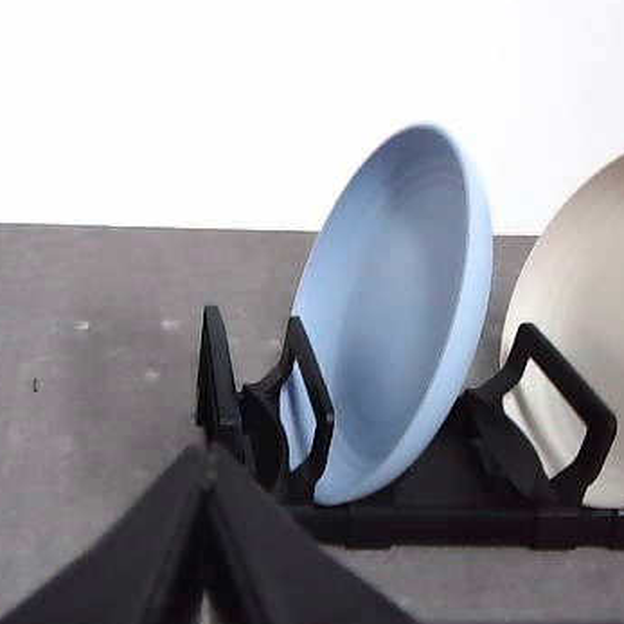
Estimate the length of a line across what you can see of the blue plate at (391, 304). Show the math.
True size ≈ 19.2 cm
Opposite edges: (325, 502), (447, 137)
Apparent size = √((447 - 325)² + (502 - 137)²) = 385 px
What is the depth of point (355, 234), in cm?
48.4
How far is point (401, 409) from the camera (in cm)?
41.3
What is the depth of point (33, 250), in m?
0.714
